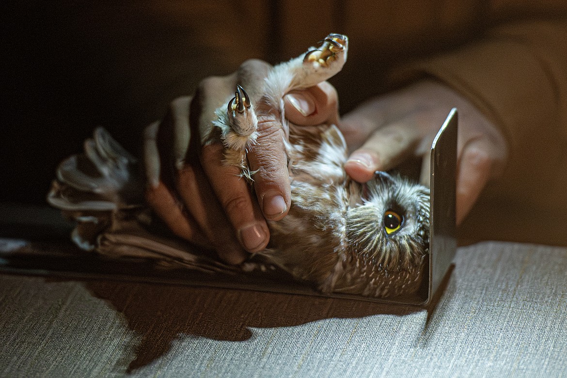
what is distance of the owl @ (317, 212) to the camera About 14.7 inches.
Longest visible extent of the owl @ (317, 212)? Probably 7.3 inches.
